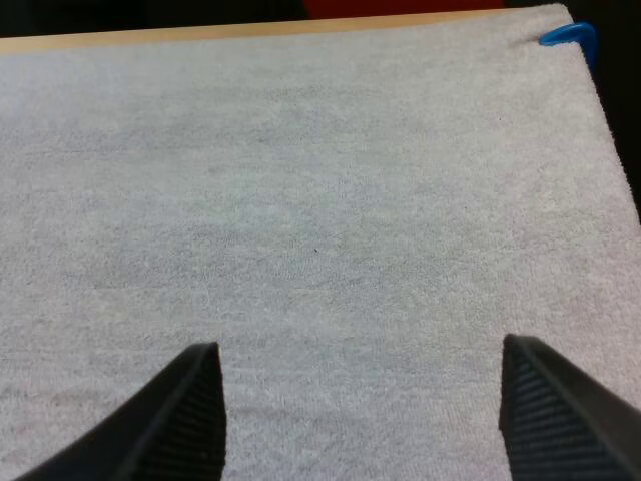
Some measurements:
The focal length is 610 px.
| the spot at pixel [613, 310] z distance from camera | 377 mm |
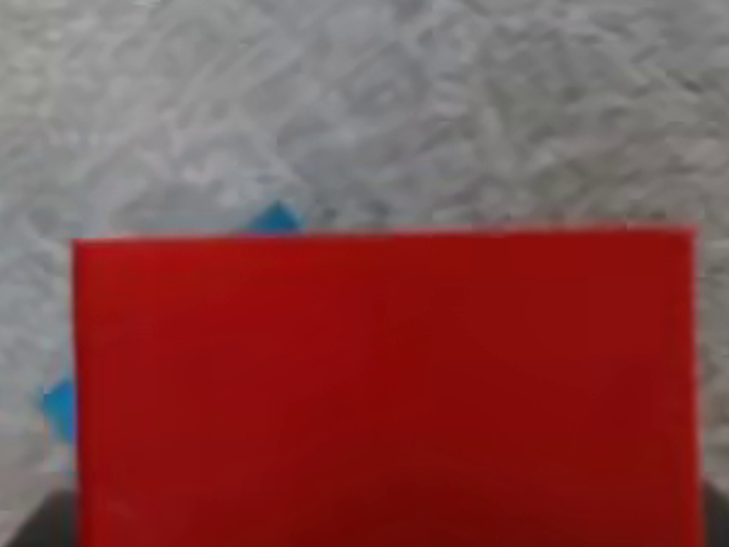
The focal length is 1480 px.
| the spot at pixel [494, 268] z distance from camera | 98 mm |
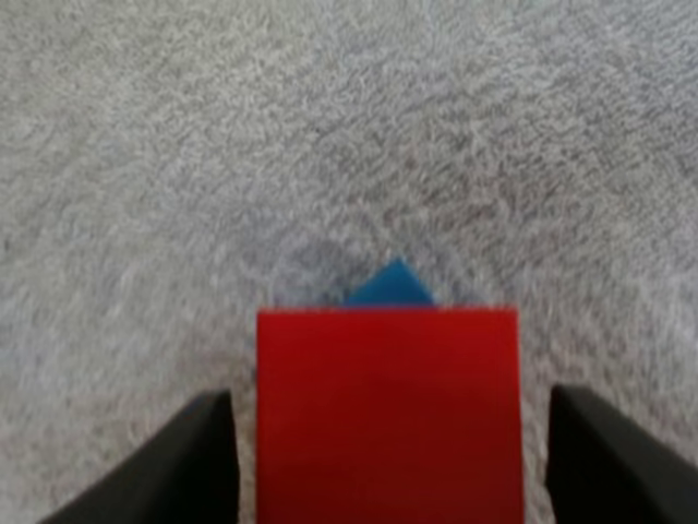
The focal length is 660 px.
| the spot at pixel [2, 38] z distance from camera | 182 mm |
